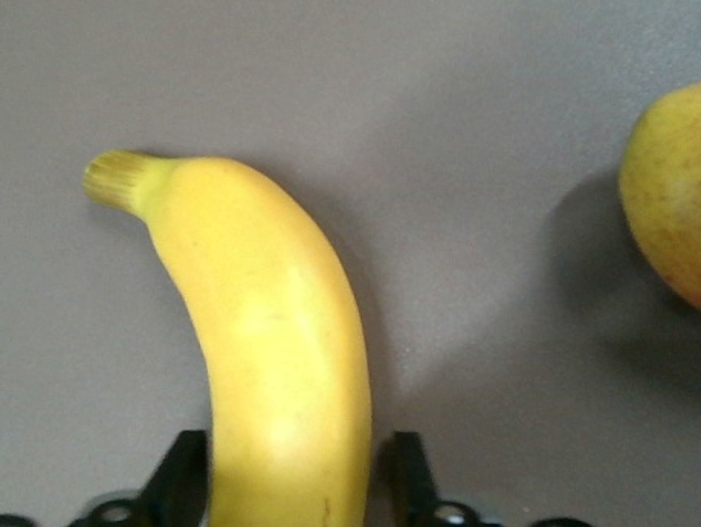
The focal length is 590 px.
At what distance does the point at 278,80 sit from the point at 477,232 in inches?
2.89

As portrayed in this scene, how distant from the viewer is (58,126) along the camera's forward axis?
0.189m

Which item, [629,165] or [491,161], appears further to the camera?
[491,161]

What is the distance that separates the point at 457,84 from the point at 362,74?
27mm

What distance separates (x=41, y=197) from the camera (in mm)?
188

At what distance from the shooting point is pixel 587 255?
0.153m

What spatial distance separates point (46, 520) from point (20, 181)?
10.8 centimetres

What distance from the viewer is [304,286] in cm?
13.5

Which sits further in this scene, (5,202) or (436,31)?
(5,202)

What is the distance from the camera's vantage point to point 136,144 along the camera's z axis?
0.183 metres

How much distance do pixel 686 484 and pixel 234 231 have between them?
125 mm

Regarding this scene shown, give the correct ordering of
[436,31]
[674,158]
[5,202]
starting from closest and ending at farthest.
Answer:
[674,158]
[436,31]
[5,202]

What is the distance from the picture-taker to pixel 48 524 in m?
0.179

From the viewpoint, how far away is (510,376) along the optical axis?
0.155 meters

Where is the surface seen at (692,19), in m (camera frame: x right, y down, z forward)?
(0.088, -0.063, 0.152)

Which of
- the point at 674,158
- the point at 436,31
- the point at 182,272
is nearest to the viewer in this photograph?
the point at 674,158

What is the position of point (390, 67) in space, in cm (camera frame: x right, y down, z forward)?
(1.1, -5.5, 16.8)

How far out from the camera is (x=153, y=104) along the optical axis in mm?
182

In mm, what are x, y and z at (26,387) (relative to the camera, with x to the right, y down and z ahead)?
(-103, 39, 184)

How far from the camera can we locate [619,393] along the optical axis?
150 mm

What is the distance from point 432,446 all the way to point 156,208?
0.317 ft

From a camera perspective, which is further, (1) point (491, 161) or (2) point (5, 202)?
(2) point (5, 202)
